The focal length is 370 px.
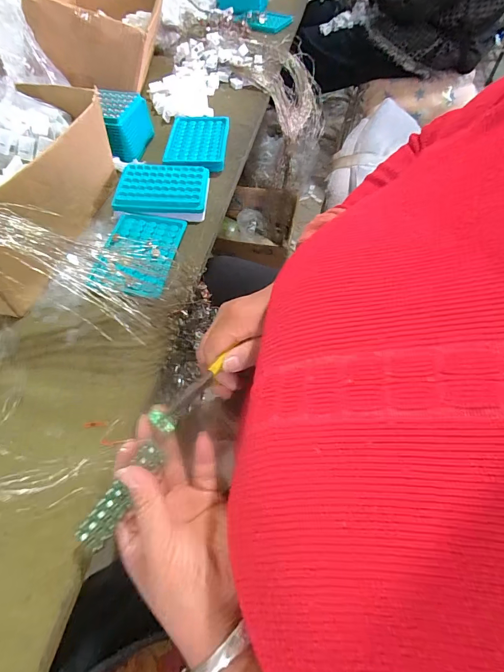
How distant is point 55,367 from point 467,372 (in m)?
0.371

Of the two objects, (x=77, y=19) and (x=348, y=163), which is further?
(x=348, y=163)

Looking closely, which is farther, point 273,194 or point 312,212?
point 312,212

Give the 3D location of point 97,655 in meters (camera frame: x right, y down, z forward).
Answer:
(-0.152, 0.298, 0.390)

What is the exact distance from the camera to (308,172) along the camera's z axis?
60.64 inches

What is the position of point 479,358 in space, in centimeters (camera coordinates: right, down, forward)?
(8.9, 0.6, 16.2)

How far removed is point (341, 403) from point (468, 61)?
144.1 centimetres

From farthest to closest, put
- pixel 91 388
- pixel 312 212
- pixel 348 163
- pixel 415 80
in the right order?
pixel 312 212
pixel 415 80
pixel 348 163
pixel 91 388

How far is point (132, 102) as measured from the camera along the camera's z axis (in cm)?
51.2

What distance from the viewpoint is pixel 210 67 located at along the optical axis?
0.672 m

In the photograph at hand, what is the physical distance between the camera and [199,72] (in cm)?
67.0

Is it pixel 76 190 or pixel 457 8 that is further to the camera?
pixel 457 8

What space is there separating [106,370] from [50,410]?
0.213 feet

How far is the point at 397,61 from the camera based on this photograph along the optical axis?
108.3 cm

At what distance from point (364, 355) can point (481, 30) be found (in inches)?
55.17

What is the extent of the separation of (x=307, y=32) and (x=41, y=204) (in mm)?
1198

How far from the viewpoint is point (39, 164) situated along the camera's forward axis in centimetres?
34.2

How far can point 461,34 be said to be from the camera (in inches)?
40.07

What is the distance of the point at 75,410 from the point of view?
0.363 meters

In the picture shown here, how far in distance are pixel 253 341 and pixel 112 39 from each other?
575 millimetres

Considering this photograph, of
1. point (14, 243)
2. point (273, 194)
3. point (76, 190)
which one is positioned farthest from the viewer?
point (273, 194)

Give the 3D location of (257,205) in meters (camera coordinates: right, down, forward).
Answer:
(0.018, -0.515, 1.359)

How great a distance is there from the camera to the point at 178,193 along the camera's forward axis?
0.484 meters
